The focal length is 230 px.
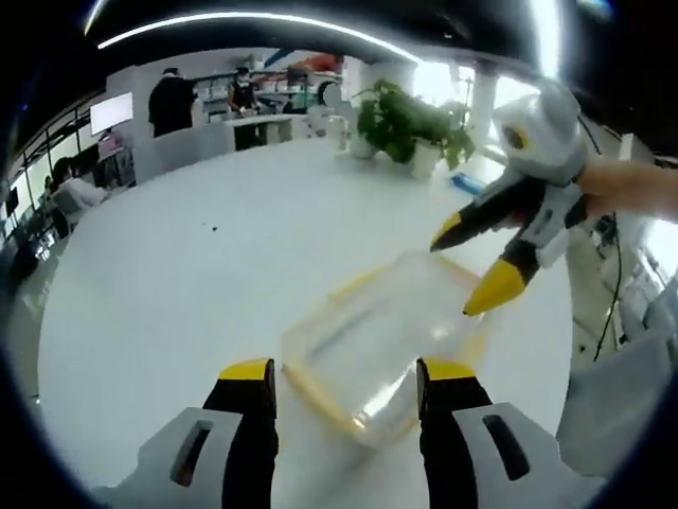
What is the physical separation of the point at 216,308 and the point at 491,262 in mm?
429

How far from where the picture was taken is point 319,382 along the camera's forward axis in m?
0.18

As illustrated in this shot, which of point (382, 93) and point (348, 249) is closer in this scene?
point (348, 249)

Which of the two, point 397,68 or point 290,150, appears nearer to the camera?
point 290,150

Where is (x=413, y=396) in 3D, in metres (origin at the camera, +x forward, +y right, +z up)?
(0.171, 0.062, -0.130)

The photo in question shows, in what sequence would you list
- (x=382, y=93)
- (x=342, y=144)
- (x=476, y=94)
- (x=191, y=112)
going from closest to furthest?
(x=382, y=93)
(x=342, y=144)
(x=191, y=112)
(x=476, y=94)

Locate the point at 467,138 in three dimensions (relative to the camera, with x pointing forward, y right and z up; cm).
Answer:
(56.0, 38.0, 36.3)

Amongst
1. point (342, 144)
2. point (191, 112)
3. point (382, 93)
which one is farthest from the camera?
point (191, 112)

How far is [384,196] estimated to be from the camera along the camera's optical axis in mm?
502

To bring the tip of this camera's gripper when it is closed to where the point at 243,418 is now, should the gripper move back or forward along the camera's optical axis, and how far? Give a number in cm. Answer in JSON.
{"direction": "back", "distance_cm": 6.9}

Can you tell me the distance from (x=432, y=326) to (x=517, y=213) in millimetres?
155

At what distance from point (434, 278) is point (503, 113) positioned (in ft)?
0.77

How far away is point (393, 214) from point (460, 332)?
0.884 ft

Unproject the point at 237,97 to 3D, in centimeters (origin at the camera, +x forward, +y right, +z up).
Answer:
(293.0, -192.2, 280.1)

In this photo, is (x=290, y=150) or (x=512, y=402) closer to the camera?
(x=512, y=402)

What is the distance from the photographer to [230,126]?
2.02 m

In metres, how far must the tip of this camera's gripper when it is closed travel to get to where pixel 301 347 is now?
0.10

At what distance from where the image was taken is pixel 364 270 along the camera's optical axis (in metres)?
0.30

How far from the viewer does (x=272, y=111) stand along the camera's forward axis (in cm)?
411.6

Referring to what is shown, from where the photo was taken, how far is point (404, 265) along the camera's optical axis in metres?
0.32

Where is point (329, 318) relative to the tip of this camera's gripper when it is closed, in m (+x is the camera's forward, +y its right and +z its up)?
(0.113, -0.015, -0.019)

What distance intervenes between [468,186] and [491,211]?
536 mm

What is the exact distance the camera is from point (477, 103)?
3.21m

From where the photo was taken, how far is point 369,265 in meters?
0.31

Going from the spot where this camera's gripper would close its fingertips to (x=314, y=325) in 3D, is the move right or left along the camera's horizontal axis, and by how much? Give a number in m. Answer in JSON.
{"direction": "left", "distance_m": 0.031}

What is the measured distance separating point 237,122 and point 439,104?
8.534 feet

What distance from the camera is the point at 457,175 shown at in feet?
2.16
